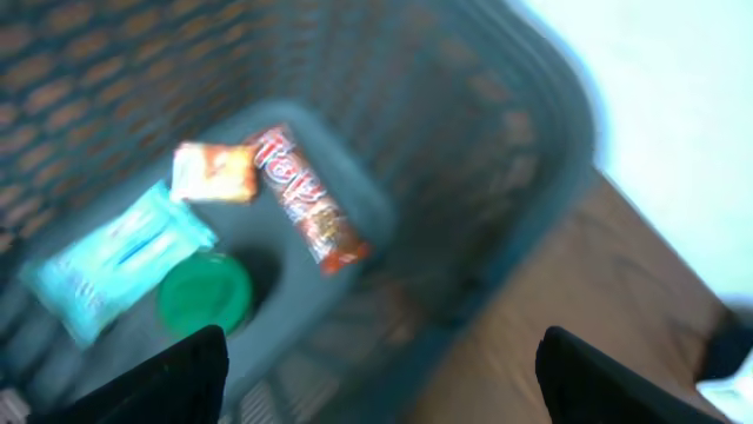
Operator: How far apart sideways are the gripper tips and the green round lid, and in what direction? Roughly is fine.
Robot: Roughly 5 inches left for the green round lid.
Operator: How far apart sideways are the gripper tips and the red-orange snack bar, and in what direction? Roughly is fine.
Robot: Roughly 3 inches left for the red-orange snack bar.
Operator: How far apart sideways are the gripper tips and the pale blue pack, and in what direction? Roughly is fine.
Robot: Roughly 9 inches left for the pale blue pack.
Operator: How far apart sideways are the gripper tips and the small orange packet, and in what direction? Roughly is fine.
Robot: Roughly 7 inches left for the small orange packet.
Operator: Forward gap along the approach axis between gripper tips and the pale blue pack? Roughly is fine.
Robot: Approx. 8 inches.
